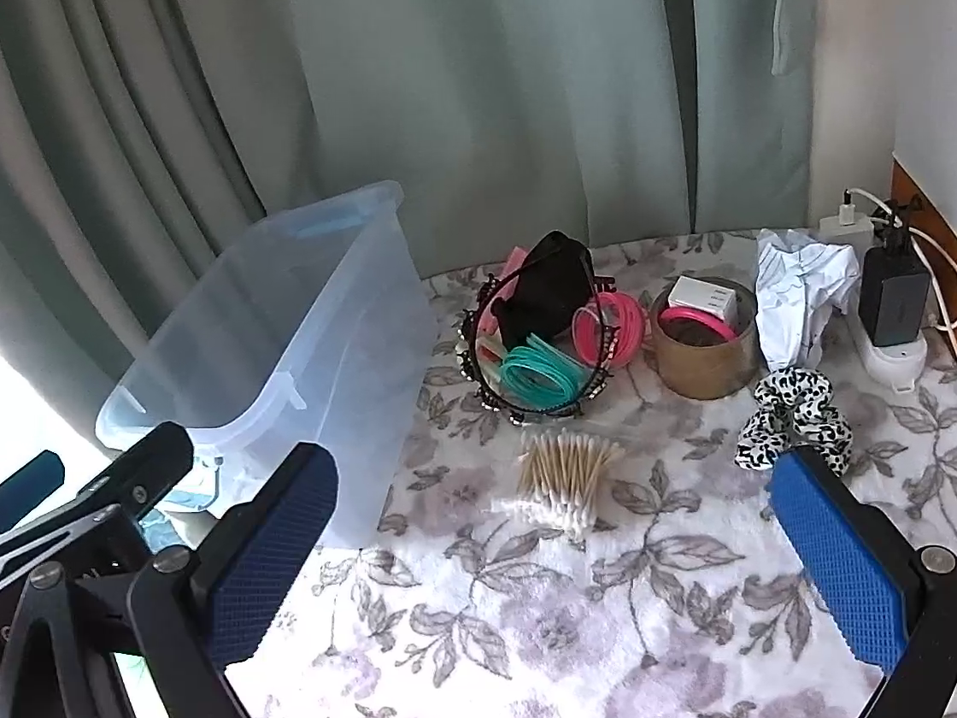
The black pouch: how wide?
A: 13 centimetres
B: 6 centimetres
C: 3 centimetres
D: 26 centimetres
B: 6 centimetres
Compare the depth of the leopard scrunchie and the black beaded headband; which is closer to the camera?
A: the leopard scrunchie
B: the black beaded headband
A: the leopard scrunchie
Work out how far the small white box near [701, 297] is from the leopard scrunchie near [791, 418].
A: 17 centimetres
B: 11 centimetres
B: 11 centimetres
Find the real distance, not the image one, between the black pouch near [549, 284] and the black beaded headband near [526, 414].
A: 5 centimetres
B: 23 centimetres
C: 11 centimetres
C: 11 centimetres
